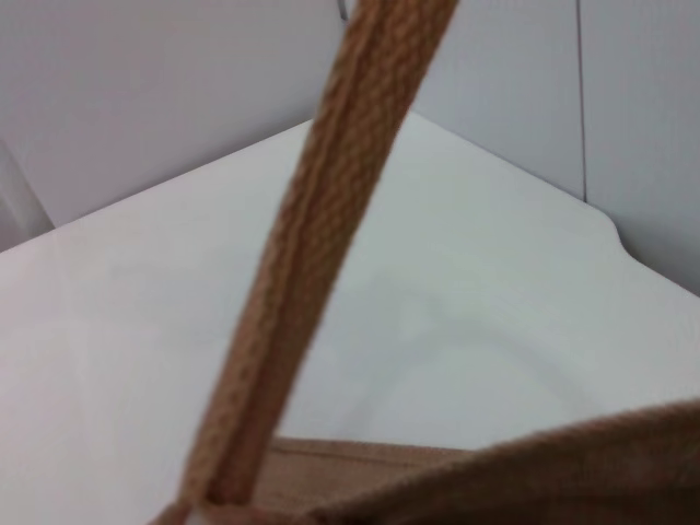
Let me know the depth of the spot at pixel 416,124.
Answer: 28.9 inches
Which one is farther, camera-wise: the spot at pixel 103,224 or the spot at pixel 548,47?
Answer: the spot at pixel 103,224
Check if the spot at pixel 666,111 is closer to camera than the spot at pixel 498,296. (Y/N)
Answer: Y
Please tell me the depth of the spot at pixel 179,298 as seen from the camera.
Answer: 23.1 inches
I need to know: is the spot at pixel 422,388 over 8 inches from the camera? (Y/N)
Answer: Y
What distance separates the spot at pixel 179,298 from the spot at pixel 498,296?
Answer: 11.0 inches
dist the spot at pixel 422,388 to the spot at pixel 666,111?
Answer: 9.0 inches
